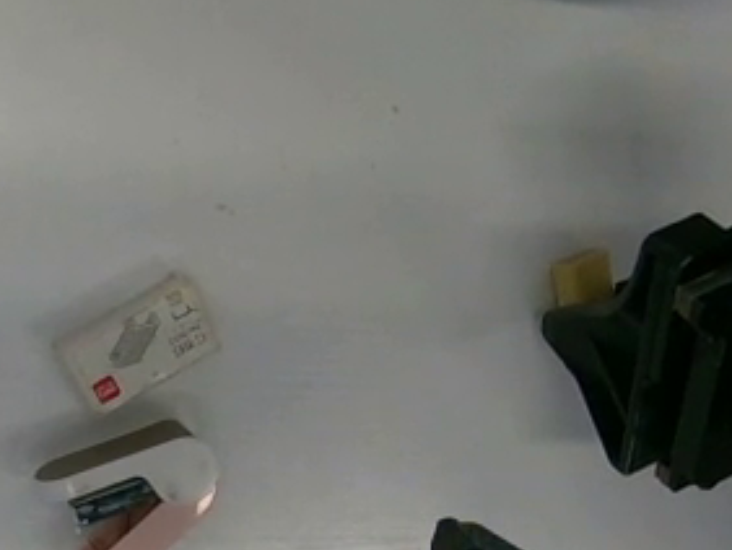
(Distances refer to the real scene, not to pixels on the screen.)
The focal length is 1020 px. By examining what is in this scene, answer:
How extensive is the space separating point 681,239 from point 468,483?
0.158 meters

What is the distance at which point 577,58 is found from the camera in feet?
1.448

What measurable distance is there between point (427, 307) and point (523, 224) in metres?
0.053

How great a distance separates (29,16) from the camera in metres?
0.350

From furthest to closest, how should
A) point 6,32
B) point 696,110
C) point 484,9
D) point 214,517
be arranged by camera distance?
point 696,110 → point 484,9 → point 214,517 → point 6,32

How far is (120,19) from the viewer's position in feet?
1.192

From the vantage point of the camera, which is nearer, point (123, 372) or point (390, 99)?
point (123, 372)

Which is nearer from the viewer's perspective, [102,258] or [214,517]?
[102,258]

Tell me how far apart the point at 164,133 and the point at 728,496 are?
1.023 ft

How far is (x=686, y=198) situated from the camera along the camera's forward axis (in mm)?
470

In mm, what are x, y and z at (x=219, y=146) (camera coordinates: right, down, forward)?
(-55, -47, 382)

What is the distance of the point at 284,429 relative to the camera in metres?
0.402

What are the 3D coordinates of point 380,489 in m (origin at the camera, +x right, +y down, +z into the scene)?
(0.006, 0.088, 0.422)

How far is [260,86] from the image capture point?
386 mm

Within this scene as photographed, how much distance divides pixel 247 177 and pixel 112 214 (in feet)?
0.174

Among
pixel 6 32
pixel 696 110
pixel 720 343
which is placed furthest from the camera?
pixel 696 110

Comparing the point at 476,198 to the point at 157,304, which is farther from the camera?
the point at 476,198

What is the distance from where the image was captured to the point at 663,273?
12.95 inches

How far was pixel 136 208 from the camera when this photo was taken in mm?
370

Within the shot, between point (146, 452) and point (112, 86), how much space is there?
0.428 feet

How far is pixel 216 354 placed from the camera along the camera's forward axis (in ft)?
1.271

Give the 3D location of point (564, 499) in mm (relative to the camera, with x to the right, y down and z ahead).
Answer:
(87, 99, 460)

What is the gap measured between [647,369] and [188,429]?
159 mm
